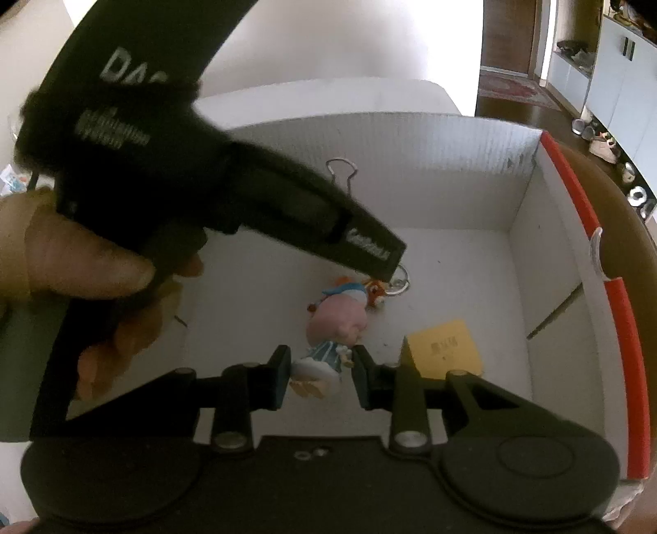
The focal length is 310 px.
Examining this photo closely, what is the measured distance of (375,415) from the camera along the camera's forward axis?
0.580 ft

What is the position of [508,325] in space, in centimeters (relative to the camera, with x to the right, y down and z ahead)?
(13.3, 3.2, 19.0)

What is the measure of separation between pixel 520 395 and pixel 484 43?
275.0 cm

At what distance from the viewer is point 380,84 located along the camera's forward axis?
0.400m

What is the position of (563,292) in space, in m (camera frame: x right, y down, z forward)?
(0.137, 0.007, 0.134)

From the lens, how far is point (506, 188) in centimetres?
19.0

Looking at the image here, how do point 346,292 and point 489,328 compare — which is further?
point 489,328

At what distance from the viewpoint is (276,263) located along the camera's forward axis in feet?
0.812

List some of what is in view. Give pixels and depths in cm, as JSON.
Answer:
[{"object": "yellow card", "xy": [445, 349], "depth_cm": 12.4}, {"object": "doll keychain", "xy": [329, 349], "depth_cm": 13.5}]

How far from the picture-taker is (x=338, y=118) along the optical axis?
0.558 ft

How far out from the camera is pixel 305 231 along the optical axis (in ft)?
0.318

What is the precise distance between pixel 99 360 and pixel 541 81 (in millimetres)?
3050

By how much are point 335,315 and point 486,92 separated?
236.7cm

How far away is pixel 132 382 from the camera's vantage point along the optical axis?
16.4 centimetres

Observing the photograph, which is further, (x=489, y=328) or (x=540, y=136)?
(x=489, y=328)

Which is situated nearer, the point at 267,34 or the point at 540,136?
the point at 540,136

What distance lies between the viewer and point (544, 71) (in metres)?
1.596
